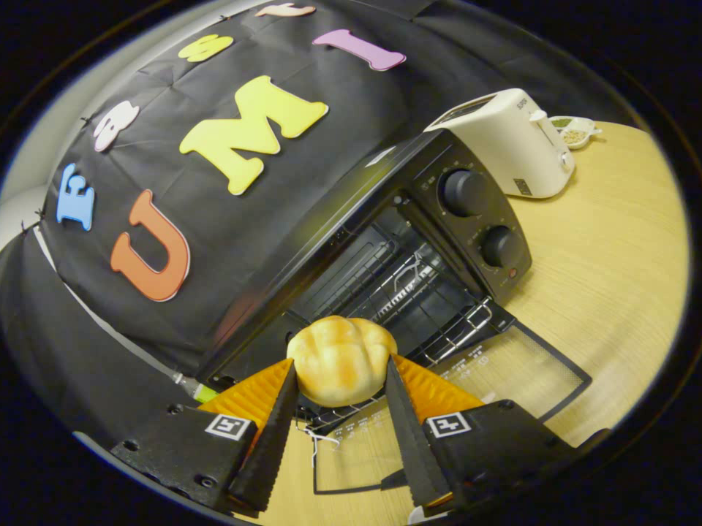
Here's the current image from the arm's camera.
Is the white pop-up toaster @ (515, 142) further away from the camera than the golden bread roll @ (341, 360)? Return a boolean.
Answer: True
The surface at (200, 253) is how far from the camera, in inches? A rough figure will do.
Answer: 21 inches.
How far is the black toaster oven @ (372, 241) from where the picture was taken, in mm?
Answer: 378 millimetres.
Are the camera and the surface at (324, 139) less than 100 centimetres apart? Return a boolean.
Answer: True
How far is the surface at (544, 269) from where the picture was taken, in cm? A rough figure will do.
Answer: 20 centimetres.
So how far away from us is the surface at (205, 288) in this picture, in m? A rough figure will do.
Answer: 0.54 metres.
